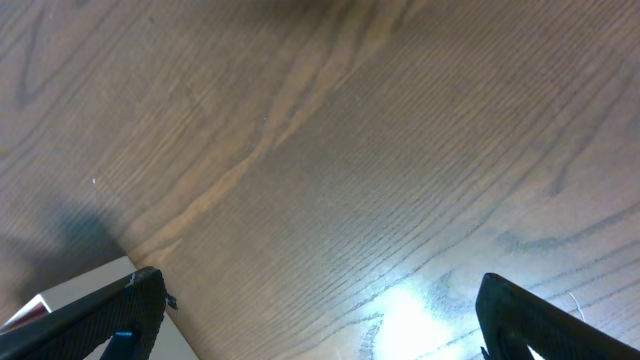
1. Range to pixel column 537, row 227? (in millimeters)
255 millimeters
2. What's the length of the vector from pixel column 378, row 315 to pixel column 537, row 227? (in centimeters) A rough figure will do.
15 centimeters
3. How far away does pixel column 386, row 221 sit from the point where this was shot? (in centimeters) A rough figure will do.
28 centimeters
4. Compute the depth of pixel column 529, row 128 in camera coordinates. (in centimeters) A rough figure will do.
25 centimeters
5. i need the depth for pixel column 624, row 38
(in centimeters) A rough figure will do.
23 centimeters
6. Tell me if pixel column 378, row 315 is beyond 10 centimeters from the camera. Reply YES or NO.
YES
